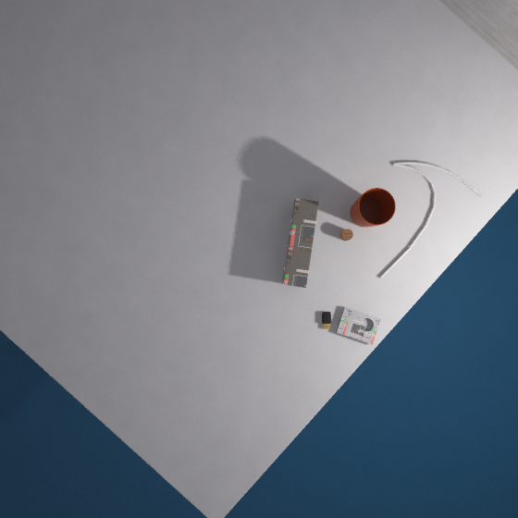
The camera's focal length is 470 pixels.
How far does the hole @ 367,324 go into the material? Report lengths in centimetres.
0.9
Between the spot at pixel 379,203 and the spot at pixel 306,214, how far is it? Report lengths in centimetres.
16.0
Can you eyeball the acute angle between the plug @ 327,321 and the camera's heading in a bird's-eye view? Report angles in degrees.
1
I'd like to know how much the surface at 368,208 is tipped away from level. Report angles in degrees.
0
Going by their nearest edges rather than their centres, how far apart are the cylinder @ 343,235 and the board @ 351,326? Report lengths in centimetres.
14.2
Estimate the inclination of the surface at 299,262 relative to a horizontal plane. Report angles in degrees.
0
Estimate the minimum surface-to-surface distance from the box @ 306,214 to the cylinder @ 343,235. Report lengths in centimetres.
6.0
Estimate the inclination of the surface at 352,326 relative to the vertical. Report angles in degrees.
90
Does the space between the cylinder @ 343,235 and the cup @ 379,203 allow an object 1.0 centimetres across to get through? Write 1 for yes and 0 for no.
1
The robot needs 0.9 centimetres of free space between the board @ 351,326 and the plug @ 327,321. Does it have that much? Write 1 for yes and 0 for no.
1
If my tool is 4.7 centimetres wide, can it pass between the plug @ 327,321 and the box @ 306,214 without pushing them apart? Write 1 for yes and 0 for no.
1
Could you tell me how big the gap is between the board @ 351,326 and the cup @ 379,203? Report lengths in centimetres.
17.5
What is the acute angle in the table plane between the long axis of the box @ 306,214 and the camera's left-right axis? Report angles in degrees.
82
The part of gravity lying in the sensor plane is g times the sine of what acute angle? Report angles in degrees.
1
